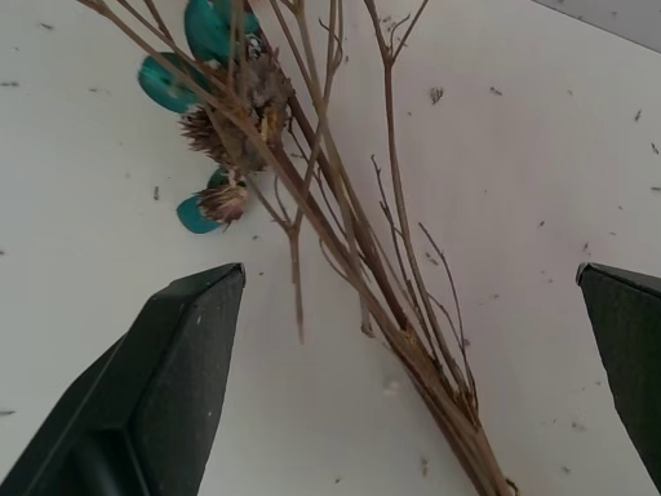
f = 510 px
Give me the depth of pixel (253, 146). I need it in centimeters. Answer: 14.1
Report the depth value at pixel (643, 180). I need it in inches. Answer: 5.9
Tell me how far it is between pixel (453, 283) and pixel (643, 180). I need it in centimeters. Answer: 7.1
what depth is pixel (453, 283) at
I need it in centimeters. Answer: 13.8
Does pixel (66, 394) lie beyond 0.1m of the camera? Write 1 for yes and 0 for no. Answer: 0
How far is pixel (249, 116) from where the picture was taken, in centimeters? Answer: 13.9
